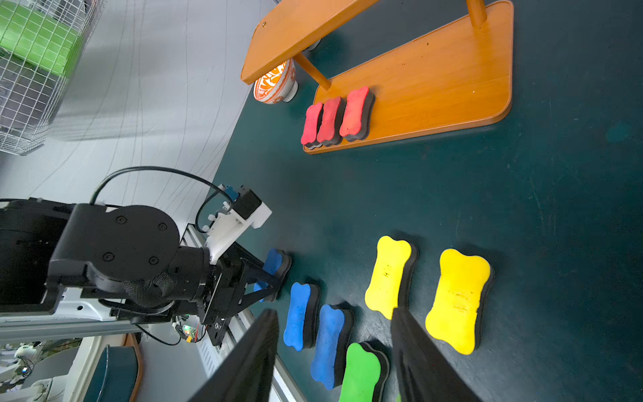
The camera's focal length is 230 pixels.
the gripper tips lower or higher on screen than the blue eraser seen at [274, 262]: Lower.
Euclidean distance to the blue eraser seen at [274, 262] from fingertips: 0.263 meters.
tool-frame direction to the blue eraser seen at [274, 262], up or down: Down.
